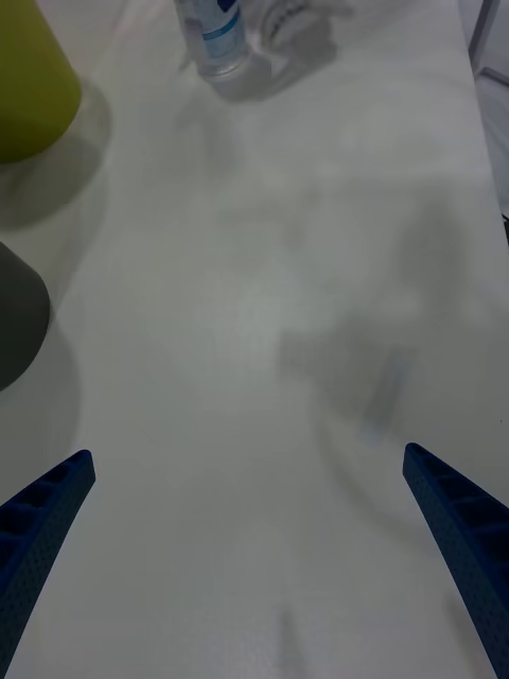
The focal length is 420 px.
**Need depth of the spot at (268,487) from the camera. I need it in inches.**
About 12.8 in

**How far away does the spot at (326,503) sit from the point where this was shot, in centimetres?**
About 31.3 cm

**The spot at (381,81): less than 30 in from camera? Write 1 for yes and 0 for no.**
1

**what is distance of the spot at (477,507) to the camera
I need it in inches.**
About 4.6 in

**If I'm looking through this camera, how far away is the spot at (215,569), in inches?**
About 12.3 in

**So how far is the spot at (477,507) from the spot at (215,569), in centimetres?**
About 25.1 cm

